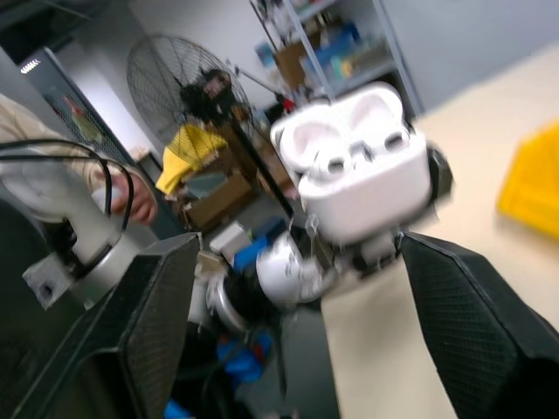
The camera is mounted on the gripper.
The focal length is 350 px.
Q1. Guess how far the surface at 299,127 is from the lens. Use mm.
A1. 140

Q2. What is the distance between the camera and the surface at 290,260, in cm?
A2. 31.0

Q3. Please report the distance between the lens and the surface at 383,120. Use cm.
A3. 13.2

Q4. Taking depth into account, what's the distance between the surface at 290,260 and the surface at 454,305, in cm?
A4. 24.0

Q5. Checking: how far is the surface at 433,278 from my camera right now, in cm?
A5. 8.3

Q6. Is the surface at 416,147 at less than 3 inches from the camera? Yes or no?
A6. no

